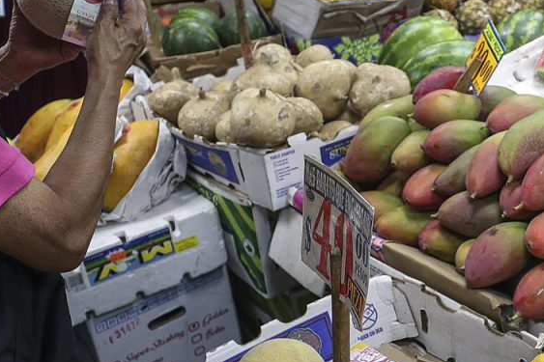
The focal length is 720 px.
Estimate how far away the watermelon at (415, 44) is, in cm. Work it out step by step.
Endpoints: (377, 60), (453, 23)
True size ≈ 41.0 cm
Size in pixels = √((453 - 377)² + (60 - 23)²) = 85 px
Depth = focal length · true size / size in pixels = 720 · 41.0 / 85 = 347.3 cm
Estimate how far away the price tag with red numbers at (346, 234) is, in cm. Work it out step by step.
Endpoints: (308, 157), (361, 330)
True size ≈ 36.3 cm
Size in pixels = √((361 - 308)² + (330 - 157)²) = 181 px
Depth = focal length · true size / size in pixels = 720 · 36.3 / 181 = 144.4 cm
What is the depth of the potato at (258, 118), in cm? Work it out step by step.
Endpoints: (229, 119), (296, 119)
True size ≈ 24.5 cm
Size in pixels = 296 - 229 = 67 px
Depth = focal length · true size / size in pixels = 720 · 24.5 / 67 = 263.3 cm
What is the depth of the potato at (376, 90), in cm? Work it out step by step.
Endpoints: (349, 92), (410, 91)
True size ≈ 25.0 cm
Size in pixels = √((410 - 349)² + (92 - 91)²) = 61 px
Depth = focal length · true size / size in pixels = 720 · 25.0 / 61 = 295.1 cm
